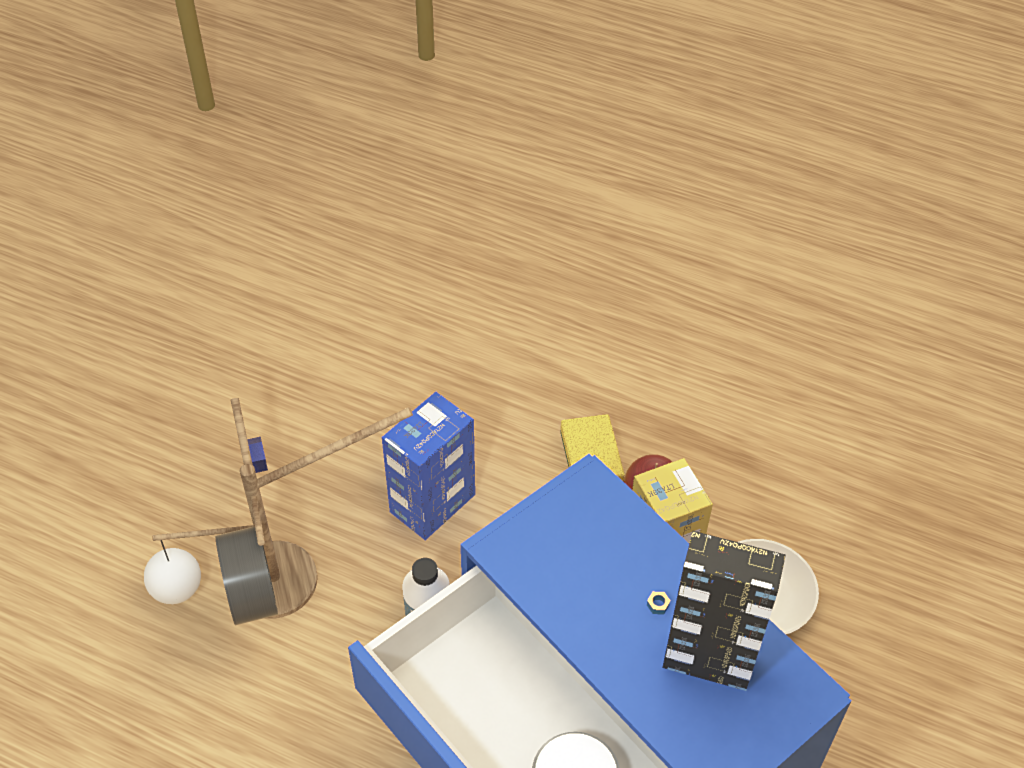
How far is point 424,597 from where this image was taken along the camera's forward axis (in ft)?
5.309

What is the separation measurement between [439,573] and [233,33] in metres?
1.200

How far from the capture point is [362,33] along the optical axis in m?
2.407

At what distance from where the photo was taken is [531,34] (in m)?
2.410

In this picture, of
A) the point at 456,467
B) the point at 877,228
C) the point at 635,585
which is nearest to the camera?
the point at 635,585

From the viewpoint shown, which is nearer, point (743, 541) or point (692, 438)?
point (743, 541)

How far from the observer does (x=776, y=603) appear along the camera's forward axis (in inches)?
67.92

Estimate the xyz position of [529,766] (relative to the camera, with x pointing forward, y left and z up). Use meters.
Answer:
(1.365, -0.017, -0.375)

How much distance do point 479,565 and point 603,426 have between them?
51.1cm

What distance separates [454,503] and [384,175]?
0.642 meters

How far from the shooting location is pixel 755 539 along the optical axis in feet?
5.739

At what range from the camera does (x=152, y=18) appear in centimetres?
242.7

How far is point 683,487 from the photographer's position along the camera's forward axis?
1594 millimetres

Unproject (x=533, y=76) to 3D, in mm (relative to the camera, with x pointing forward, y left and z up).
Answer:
(2342, -36, 517)

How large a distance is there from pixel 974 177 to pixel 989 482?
1.930 feet

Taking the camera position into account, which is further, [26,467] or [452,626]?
[26,467]

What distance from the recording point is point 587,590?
53.99 inches

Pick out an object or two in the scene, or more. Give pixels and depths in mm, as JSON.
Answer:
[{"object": "ball", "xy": [172, 576], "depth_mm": 1637}, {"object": "box", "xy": [722, 609], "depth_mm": 1206}]
